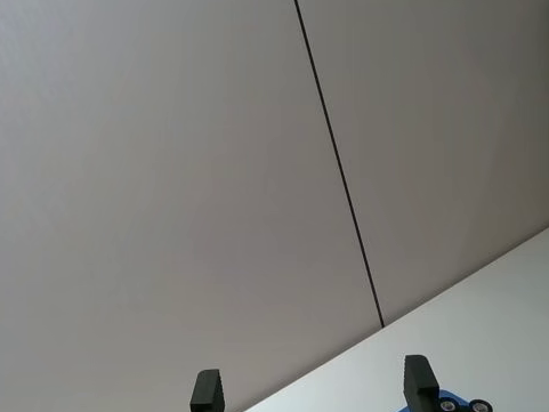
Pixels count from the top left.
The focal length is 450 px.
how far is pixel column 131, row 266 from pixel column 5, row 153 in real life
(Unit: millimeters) ~152 millimeters.
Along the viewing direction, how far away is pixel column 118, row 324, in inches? ~18.2 inches.
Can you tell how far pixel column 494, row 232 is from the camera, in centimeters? ~68.0 centimeters.
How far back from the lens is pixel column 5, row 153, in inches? ~16.0 inches.
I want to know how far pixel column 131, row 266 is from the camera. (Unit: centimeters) ~46.3 centimeters.
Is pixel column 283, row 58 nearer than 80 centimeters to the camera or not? Yes.
